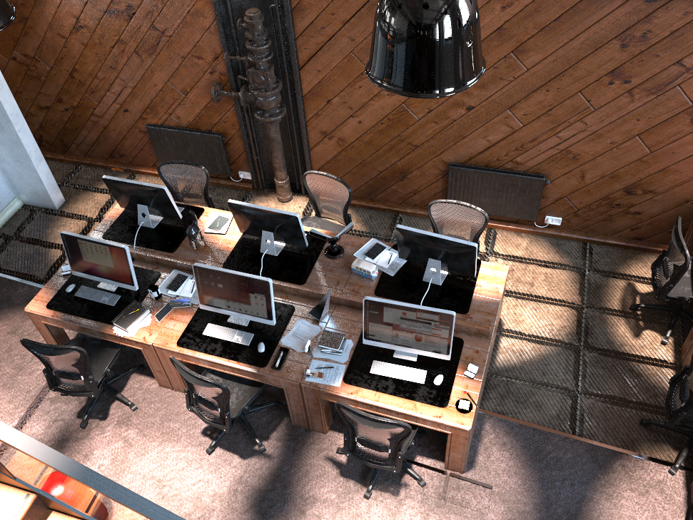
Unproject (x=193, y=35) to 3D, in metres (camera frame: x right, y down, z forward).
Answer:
(-1.60, -2.36, 6.64)

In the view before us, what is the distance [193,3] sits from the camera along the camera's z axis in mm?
6368

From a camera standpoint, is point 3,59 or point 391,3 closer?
point 391,3

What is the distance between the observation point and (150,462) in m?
5.45

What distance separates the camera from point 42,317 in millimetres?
5786

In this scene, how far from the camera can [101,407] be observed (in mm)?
5866

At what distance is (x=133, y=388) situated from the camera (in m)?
5.99

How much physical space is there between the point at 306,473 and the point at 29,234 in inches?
186

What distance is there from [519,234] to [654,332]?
1.76 m

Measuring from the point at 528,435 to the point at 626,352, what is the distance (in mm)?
1363

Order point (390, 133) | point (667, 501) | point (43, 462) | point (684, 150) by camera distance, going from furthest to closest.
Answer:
point (390, 133) → point (684, 150) → point (667, 501) → point (43, 462)

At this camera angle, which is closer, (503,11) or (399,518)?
(399,518)

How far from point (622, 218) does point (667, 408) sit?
7.63ft

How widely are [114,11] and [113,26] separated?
0.64 ft

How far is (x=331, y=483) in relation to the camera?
5216 millimetres

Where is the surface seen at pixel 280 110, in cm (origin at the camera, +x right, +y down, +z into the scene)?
(-71, -162, 688)

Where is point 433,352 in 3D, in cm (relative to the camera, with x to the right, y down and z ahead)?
(69, 73, 500)

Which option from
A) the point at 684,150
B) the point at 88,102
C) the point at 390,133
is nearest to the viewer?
the point at 684,150

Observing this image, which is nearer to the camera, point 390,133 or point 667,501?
point 667,501

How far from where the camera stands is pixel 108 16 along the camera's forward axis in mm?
6784

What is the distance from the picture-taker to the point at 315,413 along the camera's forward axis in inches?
209

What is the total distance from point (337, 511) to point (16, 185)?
224 inches

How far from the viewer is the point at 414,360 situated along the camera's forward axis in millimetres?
5110
